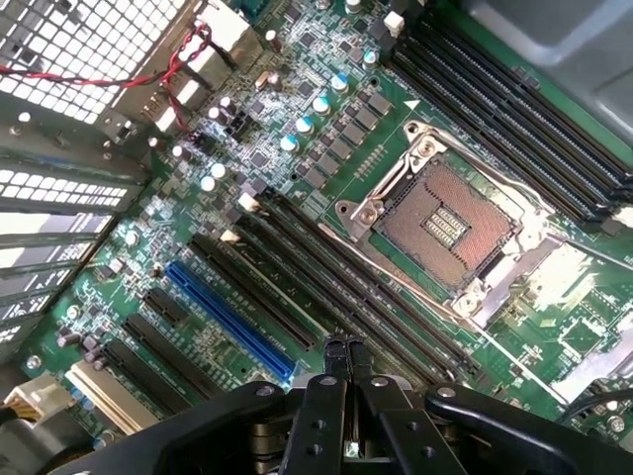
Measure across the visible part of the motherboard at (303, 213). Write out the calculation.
True size ~ 26.8 cm
Edges: (119, 221), (626, 201)
Size in pixels = sqrt((626 - 119)**2 + (221 - 201)**2) = 507 px
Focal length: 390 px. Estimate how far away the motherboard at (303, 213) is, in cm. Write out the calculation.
Distance = focal length * true size / size in pixels = 390 * 26.8 / 507 = 20.6 cm
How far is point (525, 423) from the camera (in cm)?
8.8
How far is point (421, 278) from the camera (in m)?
0.21
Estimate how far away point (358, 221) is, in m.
0.20
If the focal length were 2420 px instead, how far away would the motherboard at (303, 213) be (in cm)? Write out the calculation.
Distance = focal length * true size / size in pixels = 2420 * 26.8 / 507 = 127.9 cm
